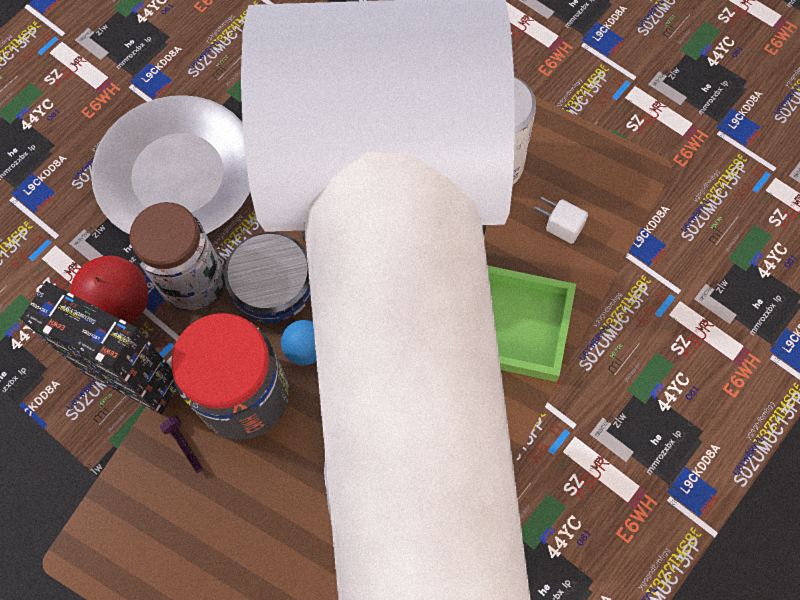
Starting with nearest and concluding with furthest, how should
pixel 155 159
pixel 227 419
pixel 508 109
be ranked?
pixel 508 109 < pixel 227 419 < pixel 155 159

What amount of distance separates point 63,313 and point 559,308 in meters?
0.458

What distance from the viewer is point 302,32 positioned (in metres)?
0.421

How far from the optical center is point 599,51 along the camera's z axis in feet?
3.466

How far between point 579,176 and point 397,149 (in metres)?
0.617

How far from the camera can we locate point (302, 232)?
0.969 m

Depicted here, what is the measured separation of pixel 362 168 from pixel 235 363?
425 millimetres

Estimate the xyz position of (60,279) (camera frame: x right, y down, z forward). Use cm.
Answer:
(-34.0, -2.1, 97.6)

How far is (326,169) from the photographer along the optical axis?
1.388ft

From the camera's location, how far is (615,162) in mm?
1008

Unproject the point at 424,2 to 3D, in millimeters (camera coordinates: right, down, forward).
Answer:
(11, -133, 436)

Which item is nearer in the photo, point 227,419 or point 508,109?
point 508,109

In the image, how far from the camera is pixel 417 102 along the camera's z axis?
0.413 meters

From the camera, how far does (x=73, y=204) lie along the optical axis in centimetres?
100.5

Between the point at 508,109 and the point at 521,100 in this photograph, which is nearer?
the point at 508,109

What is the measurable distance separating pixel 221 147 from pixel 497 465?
68.9cm

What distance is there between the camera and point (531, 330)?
37.13 inches
